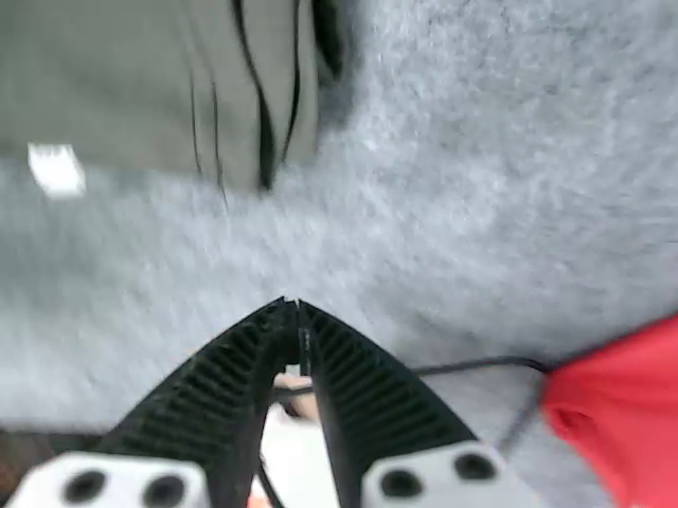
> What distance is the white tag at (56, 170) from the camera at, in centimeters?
18.0 centimeters.
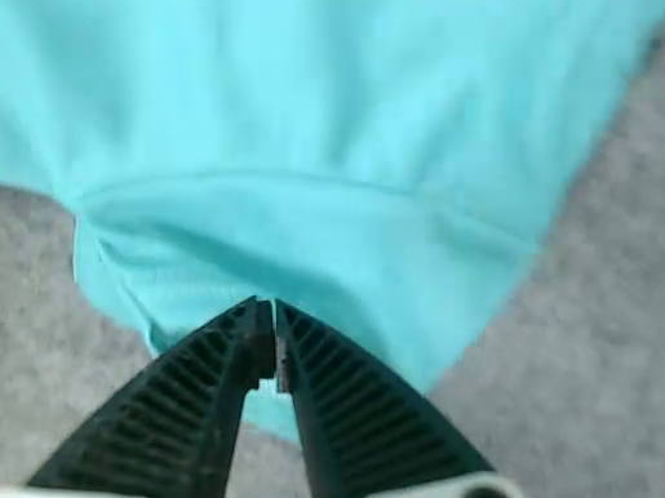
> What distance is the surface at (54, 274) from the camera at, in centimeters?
19.0 centimeters.
